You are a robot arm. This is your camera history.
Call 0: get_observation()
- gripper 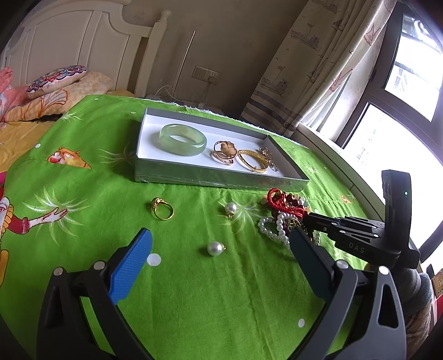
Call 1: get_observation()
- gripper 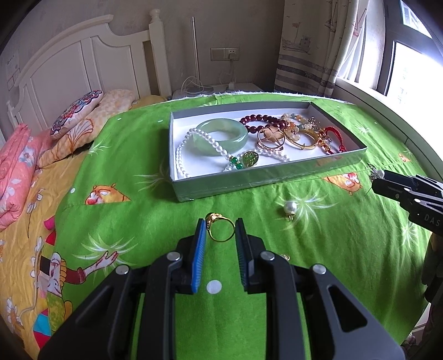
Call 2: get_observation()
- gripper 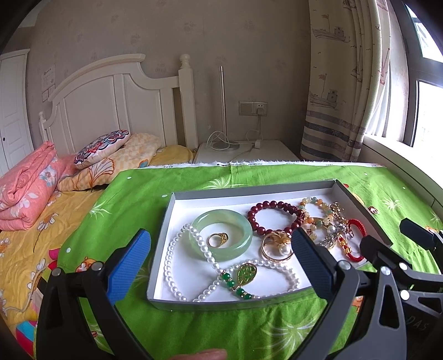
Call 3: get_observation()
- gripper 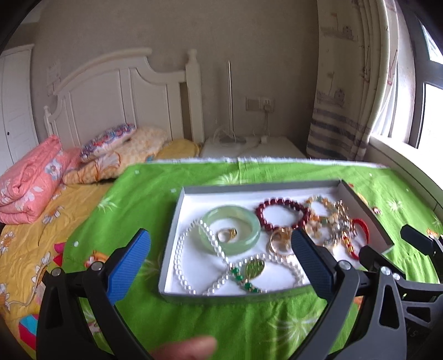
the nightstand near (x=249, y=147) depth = 0.869 metres
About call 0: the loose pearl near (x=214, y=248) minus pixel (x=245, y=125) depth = -0.347 metres
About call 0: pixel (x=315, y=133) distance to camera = 0.674 metres
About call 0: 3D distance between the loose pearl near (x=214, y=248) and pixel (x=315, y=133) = 0.746 metres
